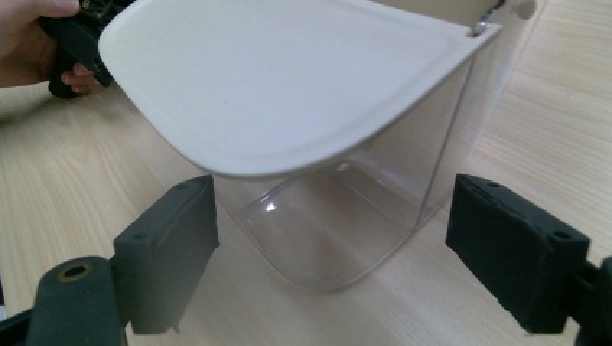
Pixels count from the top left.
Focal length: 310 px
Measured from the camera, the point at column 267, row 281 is 0.178 m away.
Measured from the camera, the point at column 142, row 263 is 0.064 m away.
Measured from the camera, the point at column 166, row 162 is 0.254 m away.
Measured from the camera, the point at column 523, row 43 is 0.311 m away.
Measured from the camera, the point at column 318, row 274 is 0.177 m away.
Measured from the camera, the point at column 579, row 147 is 0.216 m away.
